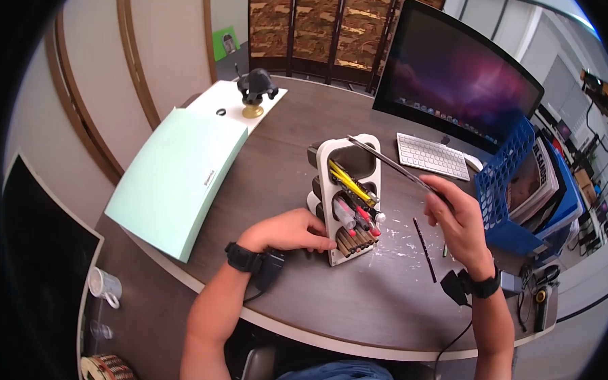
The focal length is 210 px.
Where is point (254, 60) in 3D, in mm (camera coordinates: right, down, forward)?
(-571, -1428, 1949)

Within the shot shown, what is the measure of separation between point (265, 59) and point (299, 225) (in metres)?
2.229

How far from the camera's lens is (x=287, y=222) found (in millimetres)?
315

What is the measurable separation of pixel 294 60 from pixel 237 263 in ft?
7.492

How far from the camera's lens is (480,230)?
0.603ft

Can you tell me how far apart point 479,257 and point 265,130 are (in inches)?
22.64

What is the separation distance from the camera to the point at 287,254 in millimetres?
385

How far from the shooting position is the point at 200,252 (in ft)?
1.205

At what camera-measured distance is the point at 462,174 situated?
1.736ft

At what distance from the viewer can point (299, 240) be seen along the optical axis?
0.312 metres

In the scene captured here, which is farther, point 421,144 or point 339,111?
point 339,111

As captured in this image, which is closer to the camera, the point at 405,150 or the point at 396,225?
the point at 396,225

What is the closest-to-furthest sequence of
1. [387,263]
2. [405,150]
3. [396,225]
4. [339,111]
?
[387,263] → [396,225] → [405,150] → [339,111]

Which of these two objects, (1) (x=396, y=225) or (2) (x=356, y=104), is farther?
(2) (x=356, y=104)

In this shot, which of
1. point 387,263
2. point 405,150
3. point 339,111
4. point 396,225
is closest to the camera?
point 387,263

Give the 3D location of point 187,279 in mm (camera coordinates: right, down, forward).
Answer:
(-234, 173, 337)

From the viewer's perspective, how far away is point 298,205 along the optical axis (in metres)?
0.457

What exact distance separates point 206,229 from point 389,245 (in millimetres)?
391

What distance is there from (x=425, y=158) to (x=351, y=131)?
243 millimetres

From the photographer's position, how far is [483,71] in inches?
13.02

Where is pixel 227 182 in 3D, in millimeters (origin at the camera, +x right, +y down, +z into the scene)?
(-181, -19, 468)

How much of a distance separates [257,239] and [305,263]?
0.124 m

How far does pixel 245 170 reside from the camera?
48.9 cm
